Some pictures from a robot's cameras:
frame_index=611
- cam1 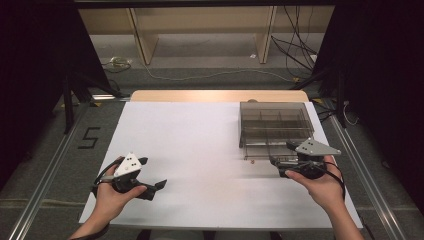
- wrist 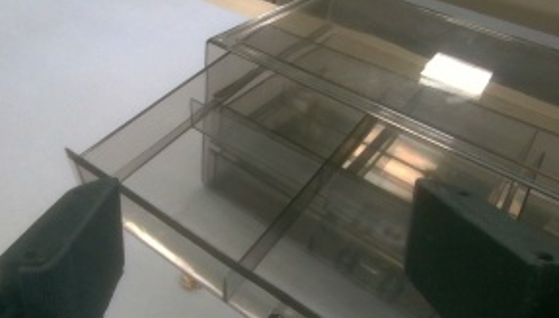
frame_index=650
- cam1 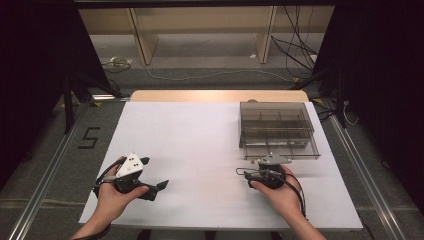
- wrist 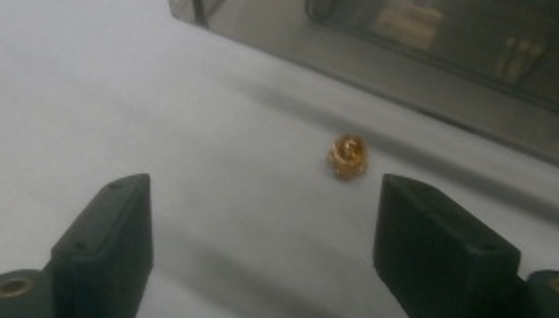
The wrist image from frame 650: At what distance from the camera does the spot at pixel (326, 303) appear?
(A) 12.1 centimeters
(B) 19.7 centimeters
(A) 12.1 centimeters
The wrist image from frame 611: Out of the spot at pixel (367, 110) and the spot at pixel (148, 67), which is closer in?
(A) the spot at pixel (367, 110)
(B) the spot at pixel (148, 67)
(A) the spot at pixel (367, 110)
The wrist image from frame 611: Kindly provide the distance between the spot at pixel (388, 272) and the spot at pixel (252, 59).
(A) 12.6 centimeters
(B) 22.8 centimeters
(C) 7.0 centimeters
(A) 12.6 centimeters
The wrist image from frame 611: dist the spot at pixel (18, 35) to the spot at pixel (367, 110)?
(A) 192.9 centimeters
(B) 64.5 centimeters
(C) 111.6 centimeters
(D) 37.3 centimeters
(D) 37.3 centimeters
